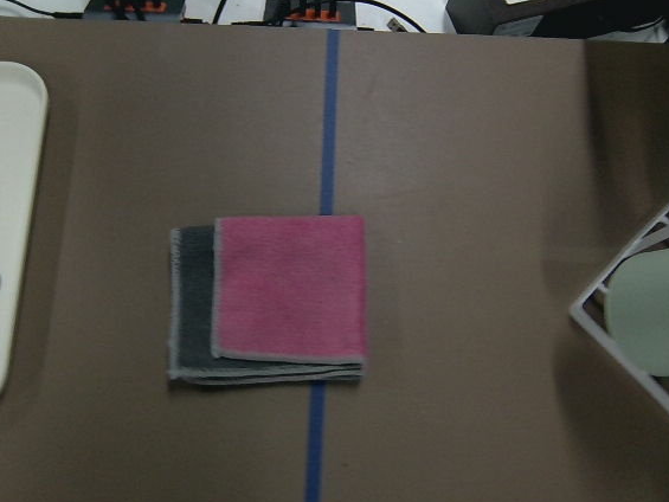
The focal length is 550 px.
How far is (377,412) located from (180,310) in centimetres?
15.8

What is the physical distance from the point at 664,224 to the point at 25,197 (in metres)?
0.505

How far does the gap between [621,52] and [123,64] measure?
17.44 inches

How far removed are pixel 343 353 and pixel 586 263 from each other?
0.206 m

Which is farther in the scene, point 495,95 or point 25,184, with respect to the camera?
point 495,95

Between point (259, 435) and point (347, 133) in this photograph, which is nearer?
point (259, 435)

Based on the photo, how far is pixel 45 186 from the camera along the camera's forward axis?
1.391 feet

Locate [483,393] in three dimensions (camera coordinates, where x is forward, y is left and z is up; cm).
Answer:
(39.4, -10.7, -10.3)

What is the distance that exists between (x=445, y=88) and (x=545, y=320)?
0.698 feet

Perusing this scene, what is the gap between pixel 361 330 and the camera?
392 millimetres

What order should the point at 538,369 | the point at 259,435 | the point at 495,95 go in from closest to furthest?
1. the point at 259,435
2. the point at 538,369
3. the point at 495,95

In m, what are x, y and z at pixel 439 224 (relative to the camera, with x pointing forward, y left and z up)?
(0.434, -0.083, 0.021)

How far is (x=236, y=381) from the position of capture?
376 millimetres

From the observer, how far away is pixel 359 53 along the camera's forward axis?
1.587 ft

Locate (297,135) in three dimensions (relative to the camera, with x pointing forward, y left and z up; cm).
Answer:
(45.1, 3.0, 9.5)

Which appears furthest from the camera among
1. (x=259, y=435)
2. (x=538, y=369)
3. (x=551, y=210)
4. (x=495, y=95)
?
(x=495, y=95)

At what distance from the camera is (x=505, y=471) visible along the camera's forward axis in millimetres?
378

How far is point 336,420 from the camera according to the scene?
1.244 ft

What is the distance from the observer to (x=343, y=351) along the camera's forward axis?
38.5 cm

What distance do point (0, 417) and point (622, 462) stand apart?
0.434m

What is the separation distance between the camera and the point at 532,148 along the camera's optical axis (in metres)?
0.463

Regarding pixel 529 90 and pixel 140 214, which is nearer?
pixel 140 214

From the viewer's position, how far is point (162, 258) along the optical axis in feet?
1.337
